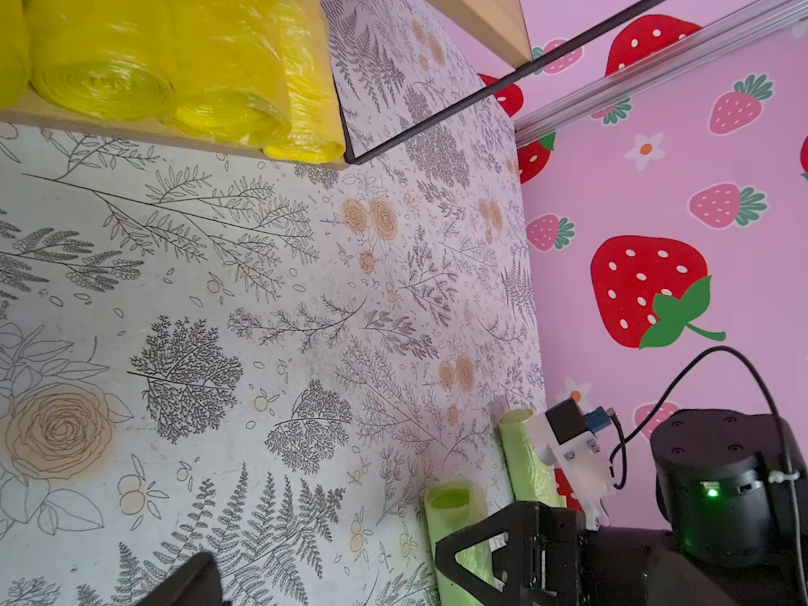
Is the green roll at (456, 506) leftward or rightward of the gripper? Use a full sentence.
With the gripper as reference, the green roll at (456, 506) sits to the right.
How far in the gripper's pointing direction does the green roll at (456, 506) lie beyond the fingertips? Use a full sentence.
The along-axis distance from the fingertips to the green roll at (456, 506) works out to 19.7 cm.
